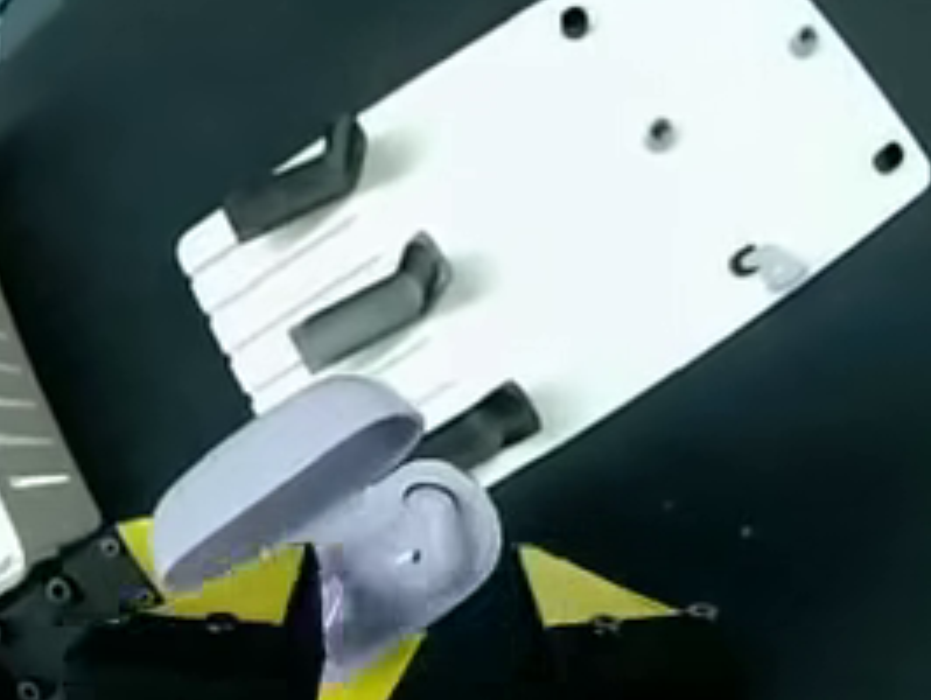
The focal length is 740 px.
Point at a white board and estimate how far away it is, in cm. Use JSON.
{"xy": [666, 120], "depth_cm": 27.5}
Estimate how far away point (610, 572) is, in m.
0.271
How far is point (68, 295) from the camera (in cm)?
34.4
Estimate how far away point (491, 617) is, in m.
0.277
